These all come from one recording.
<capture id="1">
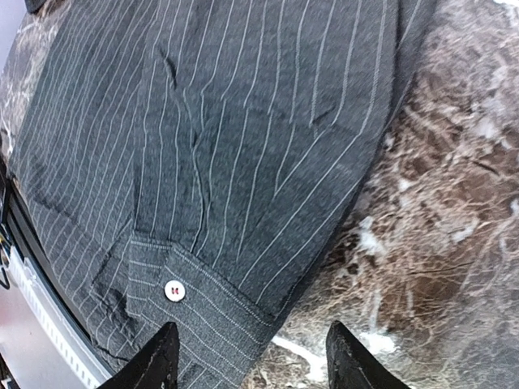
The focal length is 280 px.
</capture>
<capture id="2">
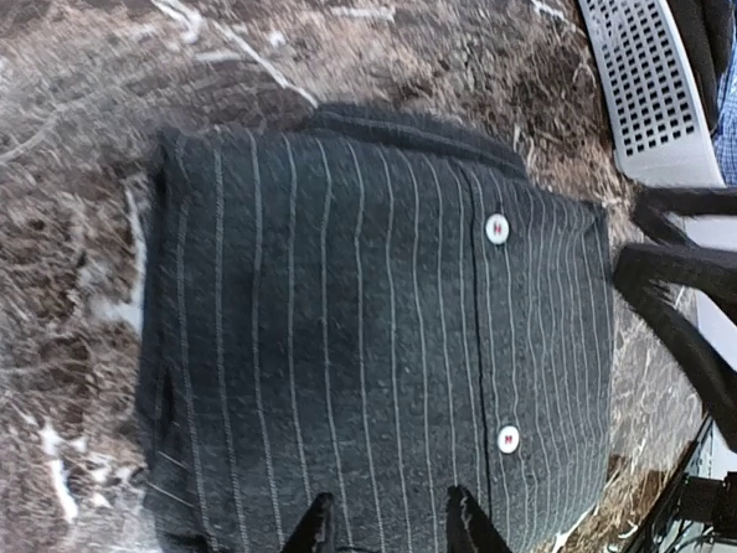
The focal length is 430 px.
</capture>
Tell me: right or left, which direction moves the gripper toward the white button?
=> right
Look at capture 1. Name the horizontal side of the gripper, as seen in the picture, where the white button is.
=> left
